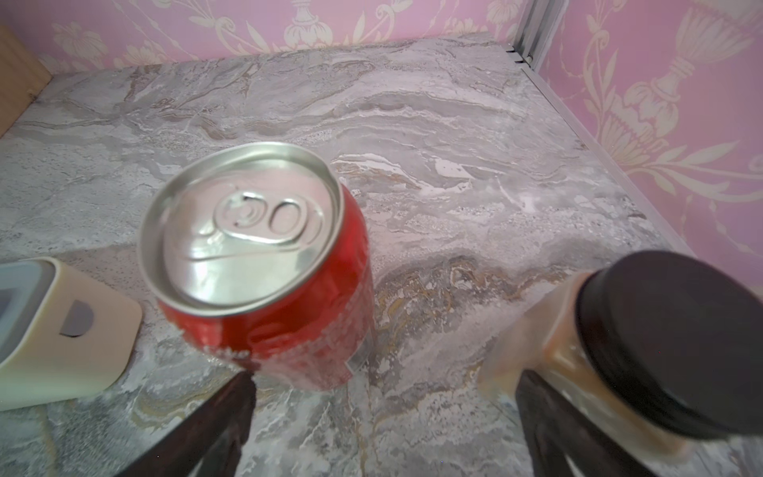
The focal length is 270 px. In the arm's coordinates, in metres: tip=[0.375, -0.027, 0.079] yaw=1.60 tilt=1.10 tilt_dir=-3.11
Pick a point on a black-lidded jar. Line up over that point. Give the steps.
Black-lidded jar: pixel (644, 342)
Going straight down, the gripper lands at: (384, 407)
Gap right in the picture ≈ 0.064 m
Gap up in the picture ≈ 0.003 m
Picture right, in the arm's axes = (cos(yaw), sin(yaw)) = (cos(1.60), sin(1.60)) = (-0.029, 1.000)
Picture up, in the arm's axes = (-sin(yaw), cos(yaw)) = (-1.000, -0.029)
Move = gap right × picture right + gap up × picture up = 0.064 × (-0.029, 1.000) + 0.003 × (-1.000, -0.029) = (-0.005, 0.064) m
Goal = tip + move = (0.375, -0.027) + (-0.005, 0.064) = (0.370, 0.037) m
Distance to move = √((-0.005)² + 0.064²) = 0.064 m
Already lined up (within 0.02 m)? 0.064 ≥ 0.02, so no
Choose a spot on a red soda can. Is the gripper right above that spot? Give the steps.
Red soda can: pixel (264, 256)
Going straight down, the gripper lands at: (384, 407)
Gap right in the picture ≈ -0.029 m
Gap up in the picture ≈ 0.019 m
Picture right, in the arm's axes = (cos(yaw), sin(yaw)) = (cos(1.60), sin(1.60)) = (-0.029, 1.000)
Picture up, in the arm's axes = (-sin(yaw), cos(yaw)) = (-1.000, -0.029)
Move = gap right × picture right + gap up × picture up = -0.029 × (-0.029, 1.000) + 0.019 × (-1.000, -0.029) = (-0.018, -0.030) m
Goal = tip + move = (0.375, -0.027) + (-0.018, -0.030) = (0.357, -0.057) m
Distance to move = √((-0.018)² + (-0.030)²) = 0.035 m
Lined up (within 0.02 m)? 0.035 ≥ 0.02, so no
